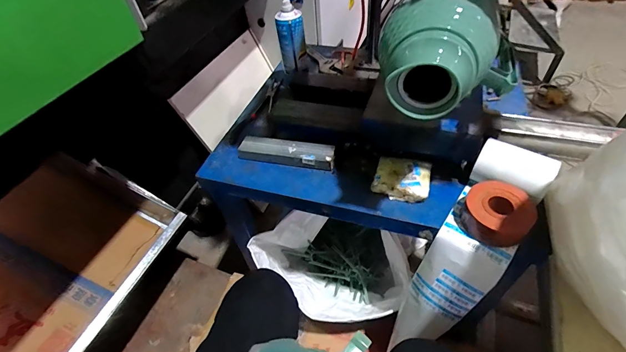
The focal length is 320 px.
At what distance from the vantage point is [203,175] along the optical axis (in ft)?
2.171

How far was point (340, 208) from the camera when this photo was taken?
0.584 m

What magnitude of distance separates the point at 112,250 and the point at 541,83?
226.8 centimetres

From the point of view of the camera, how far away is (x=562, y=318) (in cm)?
48.2

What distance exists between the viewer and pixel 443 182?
604 mm

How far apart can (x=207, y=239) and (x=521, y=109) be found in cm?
121.9

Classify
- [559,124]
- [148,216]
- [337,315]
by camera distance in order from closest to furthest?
[559,124] < [337,315] < [148,216]

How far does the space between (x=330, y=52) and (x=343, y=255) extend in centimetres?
62.8

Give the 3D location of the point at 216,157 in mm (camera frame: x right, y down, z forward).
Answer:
(-210, -39, 693)

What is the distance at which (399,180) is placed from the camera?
576 mm

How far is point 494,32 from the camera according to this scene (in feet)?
1.190

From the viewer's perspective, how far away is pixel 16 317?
0.840 m

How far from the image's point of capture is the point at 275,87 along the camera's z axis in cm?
86.9

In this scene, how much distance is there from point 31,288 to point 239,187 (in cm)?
78.1

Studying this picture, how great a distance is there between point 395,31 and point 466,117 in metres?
0.245

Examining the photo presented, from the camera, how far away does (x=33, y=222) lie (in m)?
0.897

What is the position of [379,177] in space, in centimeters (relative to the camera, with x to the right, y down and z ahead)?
(12.2, 0.4, 58.6)

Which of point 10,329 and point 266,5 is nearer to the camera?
point 10,329

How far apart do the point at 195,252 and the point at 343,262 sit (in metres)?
0.702

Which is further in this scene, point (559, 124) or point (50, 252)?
point (50, 252)

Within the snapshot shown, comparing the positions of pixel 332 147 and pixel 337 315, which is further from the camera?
pixel 337 315

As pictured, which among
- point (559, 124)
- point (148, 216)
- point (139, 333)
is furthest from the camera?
point (148, 216)

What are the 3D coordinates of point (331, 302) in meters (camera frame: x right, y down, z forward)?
(0.049, 0.337, 0.849)
